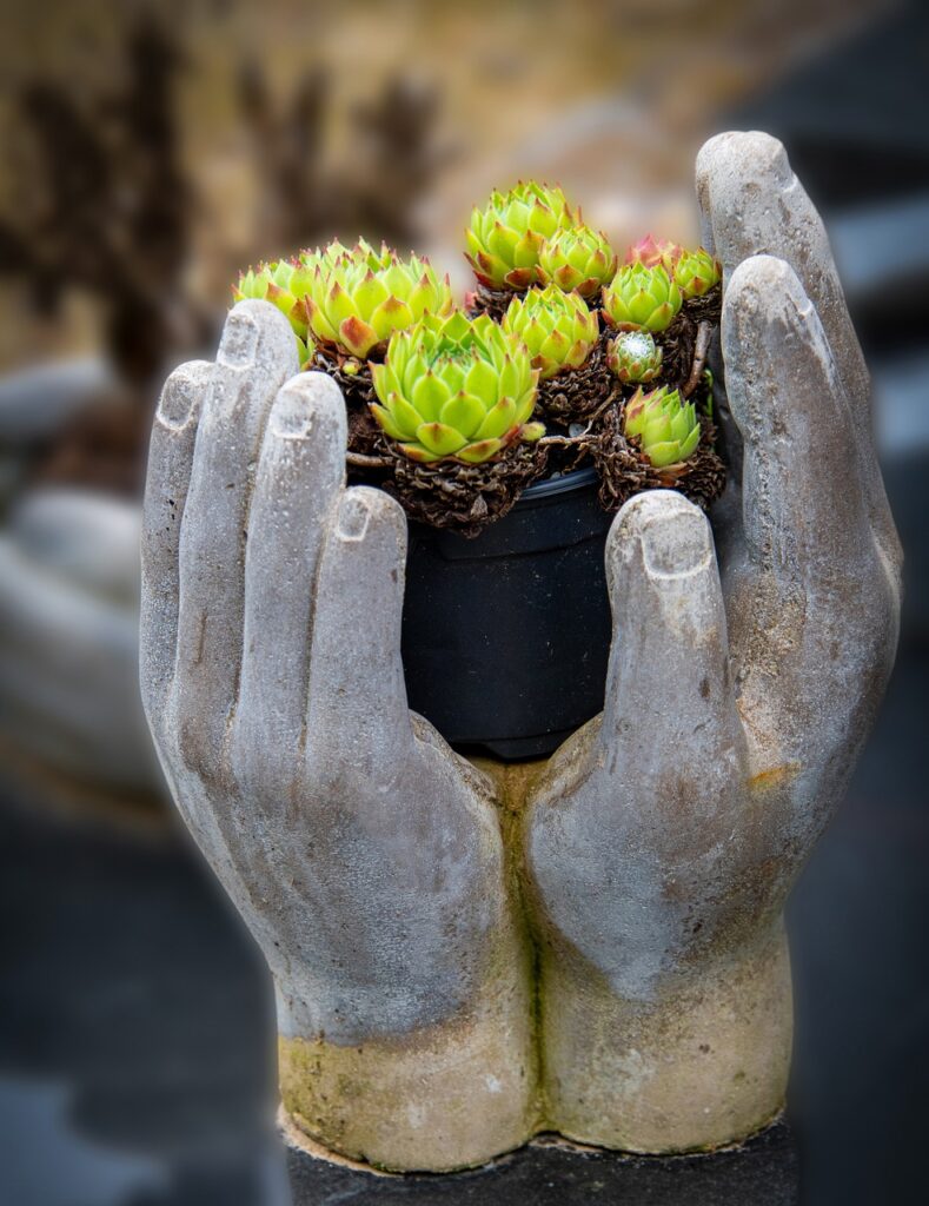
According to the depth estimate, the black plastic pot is 0.647 metres from the camera.
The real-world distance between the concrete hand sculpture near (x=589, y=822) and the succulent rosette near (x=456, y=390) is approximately 0.122 metres.
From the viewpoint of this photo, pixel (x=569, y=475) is 0.645 metres away.
